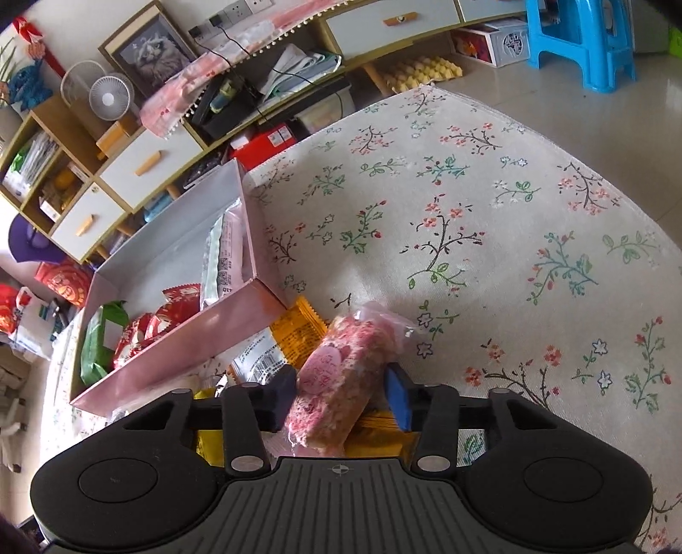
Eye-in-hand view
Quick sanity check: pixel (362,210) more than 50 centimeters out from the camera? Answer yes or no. No.
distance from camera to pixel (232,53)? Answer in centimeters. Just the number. 69.1
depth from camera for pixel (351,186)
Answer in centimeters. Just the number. 26.1
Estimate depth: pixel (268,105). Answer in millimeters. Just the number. 832
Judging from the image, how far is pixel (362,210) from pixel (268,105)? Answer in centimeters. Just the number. 82.1
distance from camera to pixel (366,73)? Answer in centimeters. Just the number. 94.0
